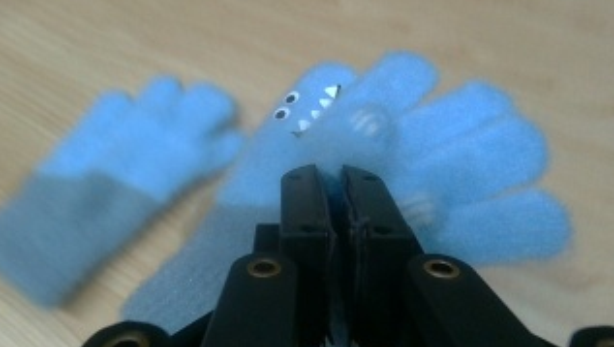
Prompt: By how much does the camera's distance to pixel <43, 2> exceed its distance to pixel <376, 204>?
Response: approximately 179 millimetres

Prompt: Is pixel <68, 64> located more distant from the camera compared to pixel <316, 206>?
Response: yes

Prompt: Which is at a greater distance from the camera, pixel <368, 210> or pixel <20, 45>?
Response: pixel <20, 45>

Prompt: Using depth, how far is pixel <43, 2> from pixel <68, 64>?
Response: approximately 65 millimetres

